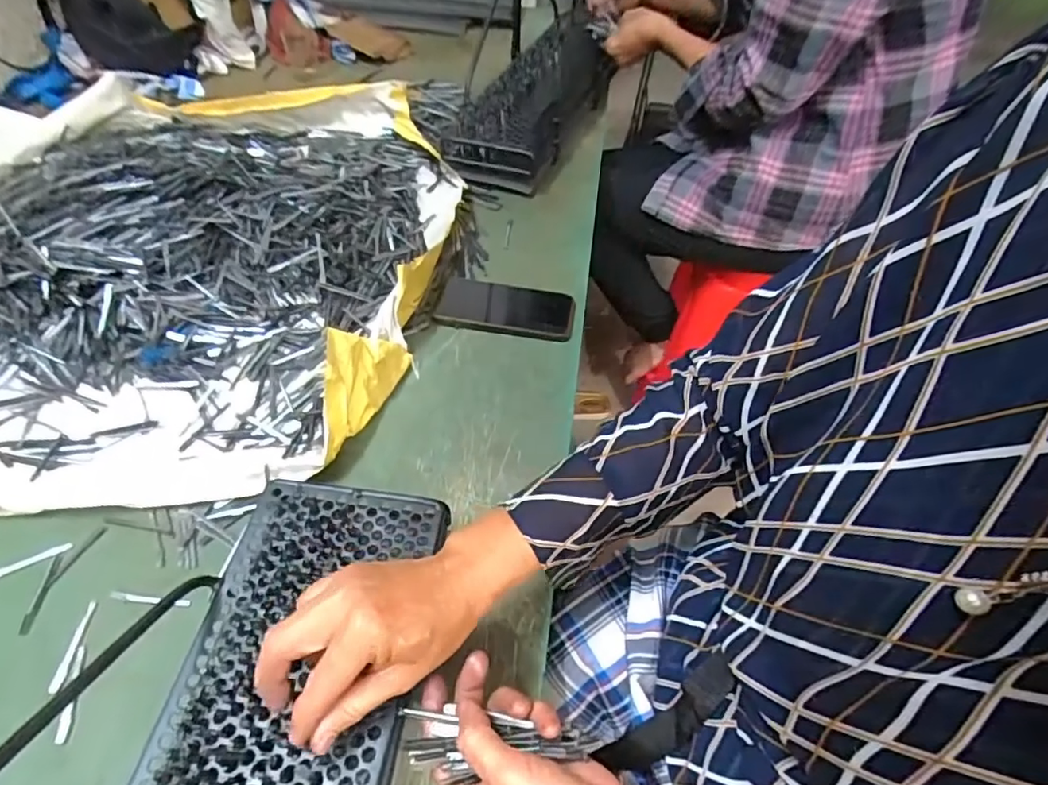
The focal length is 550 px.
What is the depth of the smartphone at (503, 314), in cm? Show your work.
Edges: (438, 300), (572, 320)
True span across the line of sight ~ 16.3 cm
Apparent span = sqrt((572 - 438)**2 + (320 - 300)**2) = 135 px
Depth = focal length * true span / apparent span = 550 * 16.3 / 135 = 66.4 cm
